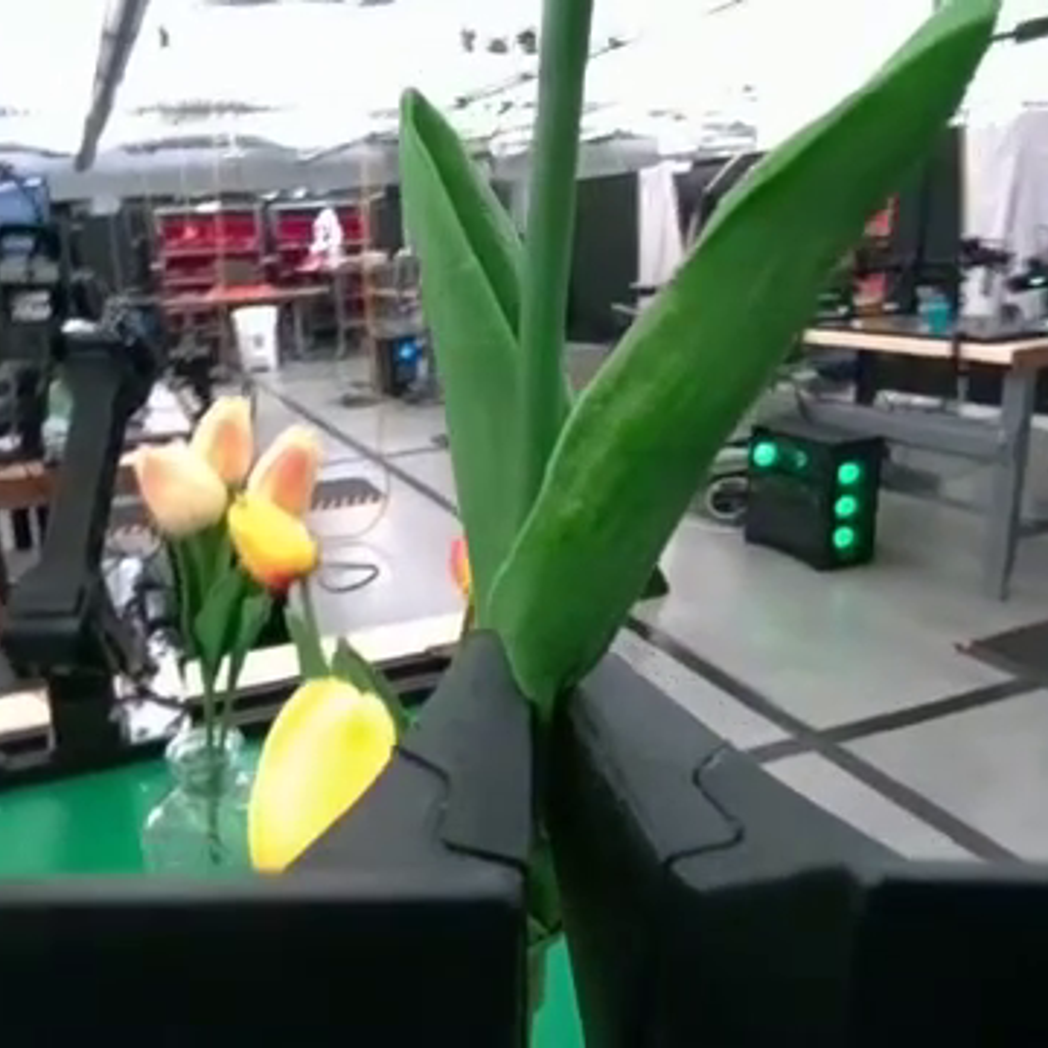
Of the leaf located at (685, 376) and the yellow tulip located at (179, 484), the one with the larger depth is the yellow tulip.
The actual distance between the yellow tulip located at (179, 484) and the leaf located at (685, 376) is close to fifteen inches.
